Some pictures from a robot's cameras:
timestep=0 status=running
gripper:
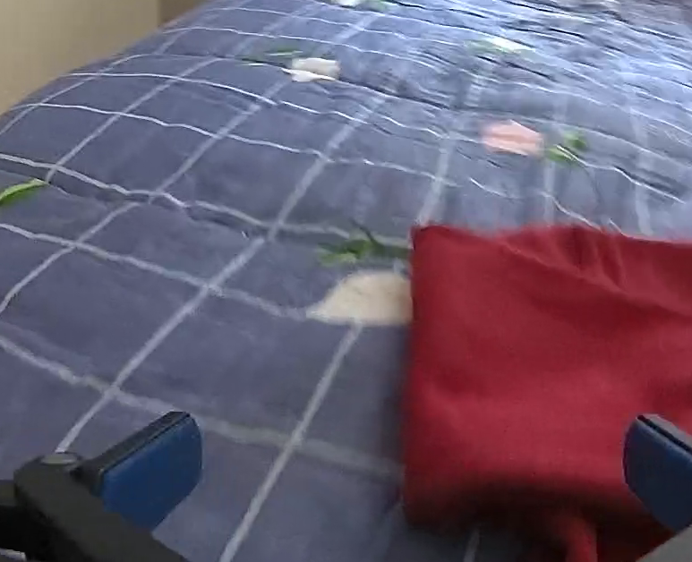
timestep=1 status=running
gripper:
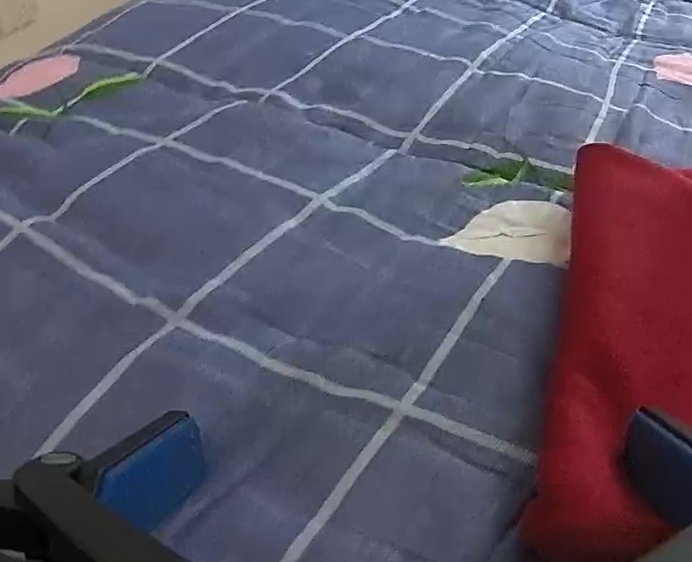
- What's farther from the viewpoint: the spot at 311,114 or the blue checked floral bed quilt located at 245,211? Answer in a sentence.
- The spot at 311,114 is deeper.
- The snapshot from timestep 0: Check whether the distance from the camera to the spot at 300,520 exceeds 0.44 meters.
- Nope.
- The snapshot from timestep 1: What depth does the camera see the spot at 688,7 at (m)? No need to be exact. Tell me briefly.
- Looks like 0.44 meters.
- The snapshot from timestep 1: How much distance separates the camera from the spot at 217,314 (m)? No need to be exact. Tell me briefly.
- About 0.19 meters from the camera.
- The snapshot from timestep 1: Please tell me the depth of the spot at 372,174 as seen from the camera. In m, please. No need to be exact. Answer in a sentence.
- It's 0.24 meters away.
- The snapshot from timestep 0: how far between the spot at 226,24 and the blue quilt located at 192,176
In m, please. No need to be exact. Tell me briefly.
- Just about 0.30 meters.
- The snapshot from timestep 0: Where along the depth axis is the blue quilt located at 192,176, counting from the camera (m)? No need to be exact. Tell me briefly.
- 0.35 meters.
